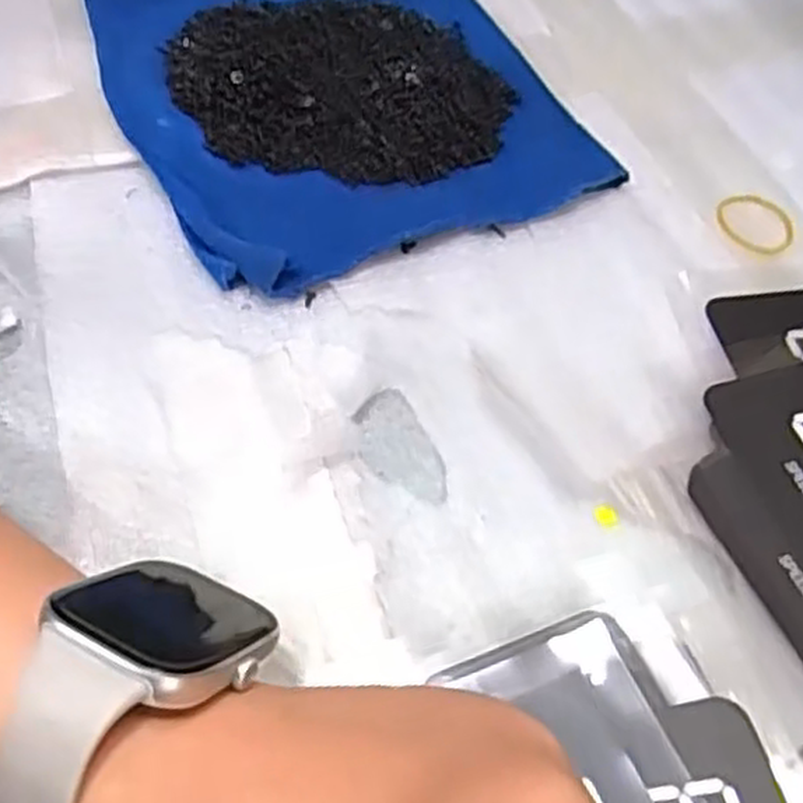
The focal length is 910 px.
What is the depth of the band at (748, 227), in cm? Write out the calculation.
Edges: (715, 207), (794, 241)
True size ≈ 3.2 cm
Size in pixels = √((794 − 715)² + (241 − 207)²) = 86 px
Depth = focal length × true size / size in pixels = 910 × 3.2 / 86 = 33.9 cm
